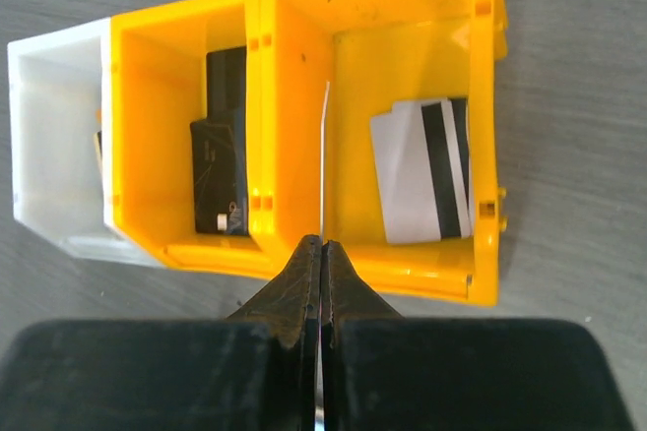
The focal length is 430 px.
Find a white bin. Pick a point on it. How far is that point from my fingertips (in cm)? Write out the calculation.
Where the fingertips would meet: at (321, 245), depth ≈ 14.9 cm
White bin: at (38, 68), depth ≈ 33.9 cm
Forward = object depth − fingertip depth = 33.9 − 14.9 = 19.0 cm
Right of the fingertips ≈ -23.2 cm
Down from the fingertips ≈ -12.1 cm
Distance = √(forward² + right² + down²) = √(19.0² + (-23.2)² + (-12.1)²) = 32.3 cm
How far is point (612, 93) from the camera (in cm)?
23.0
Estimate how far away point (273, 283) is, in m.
0.097
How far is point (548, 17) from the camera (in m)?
0.242
